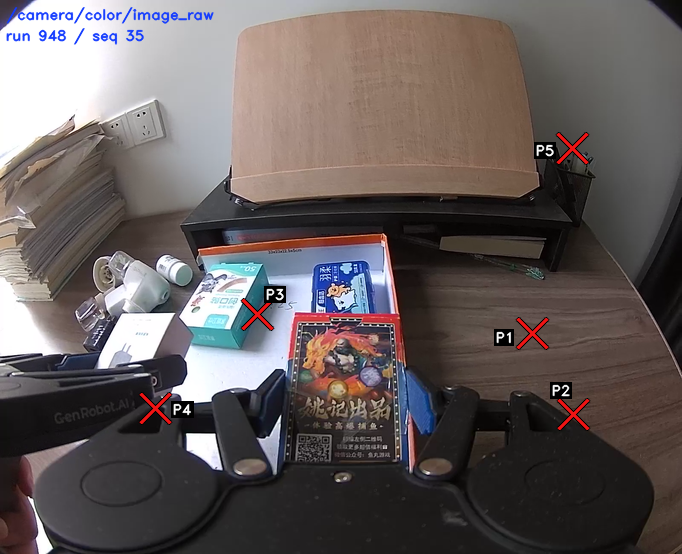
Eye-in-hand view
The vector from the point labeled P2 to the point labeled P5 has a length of 18 inches.
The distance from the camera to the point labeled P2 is 8 inches.
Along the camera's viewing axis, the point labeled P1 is 11 inches out.
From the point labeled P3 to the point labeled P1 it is 12 inches.
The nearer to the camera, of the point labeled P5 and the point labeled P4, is the point labeled P4.
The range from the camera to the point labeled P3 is 13 inches.
